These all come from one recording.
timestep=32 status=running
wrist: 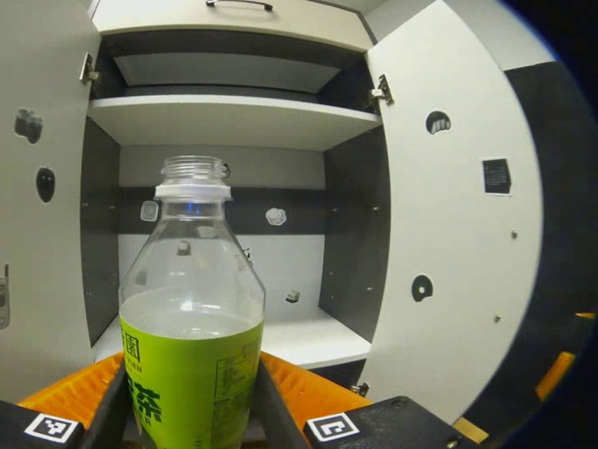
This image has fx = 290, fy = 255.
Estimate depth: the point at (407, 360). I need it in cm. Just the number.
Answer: 34.7
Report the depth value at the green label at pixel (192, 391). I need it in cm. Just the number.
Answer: 8.3
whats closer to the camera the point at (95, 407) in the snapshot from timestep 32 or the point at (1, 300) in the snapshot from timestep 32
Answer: point at (95, 407) in the snapshot from timestep 32
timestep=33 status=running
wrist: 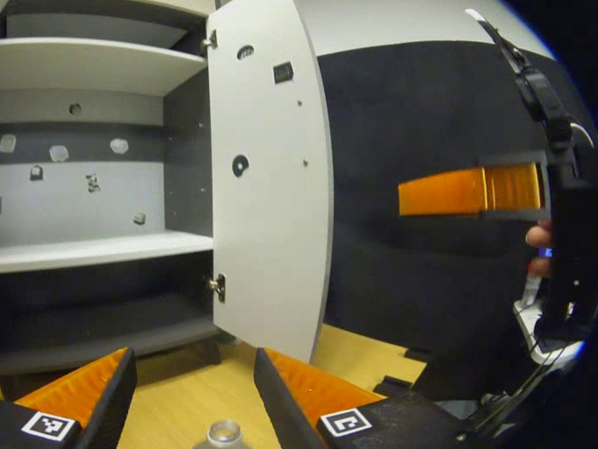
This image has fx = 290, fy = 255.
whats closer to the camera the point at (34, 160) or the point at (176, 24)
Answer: point at (34, 160)
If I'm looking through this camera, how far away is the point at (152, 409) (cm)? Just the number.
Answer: 36.2
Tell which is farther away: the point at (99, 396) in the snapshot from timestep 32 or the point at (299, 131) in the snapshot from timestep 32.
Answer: point at (299, 131) in the snapshot from timestep 32
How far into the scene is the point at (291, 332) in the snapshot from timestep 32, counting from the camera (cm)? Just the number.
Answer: 52.6
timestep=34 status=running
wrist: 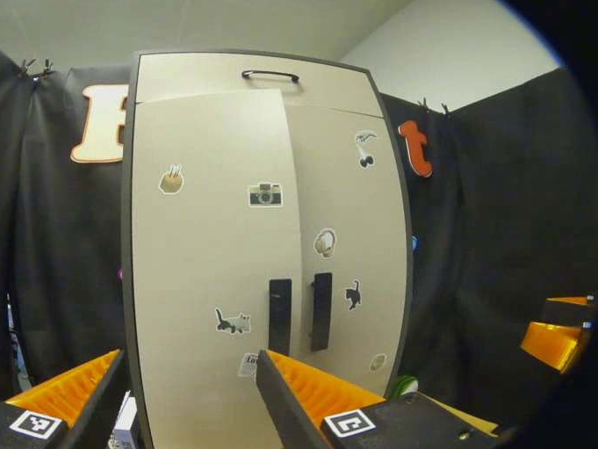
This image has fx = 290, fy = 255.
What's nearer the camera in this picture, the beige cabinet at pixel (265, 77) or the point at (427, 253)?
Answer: beige cabinet at pixel (265, 77)
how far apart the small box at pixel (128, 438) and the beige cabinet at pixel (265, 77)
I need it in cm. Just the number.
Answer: 82.1
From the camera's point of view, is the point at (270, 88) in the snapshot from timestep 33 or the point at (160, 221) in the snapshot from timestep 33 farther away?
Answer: point at (160, 221) in the snapshot from timestep 33
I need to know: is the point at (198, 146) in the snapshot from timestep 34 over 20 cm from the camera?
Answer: Yes.
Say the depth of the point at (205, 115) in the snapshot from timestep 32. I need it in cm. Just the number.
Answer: 39.9
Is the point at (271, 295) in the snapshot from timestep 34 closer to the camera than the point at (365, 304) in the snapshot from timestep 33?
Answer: Yes.
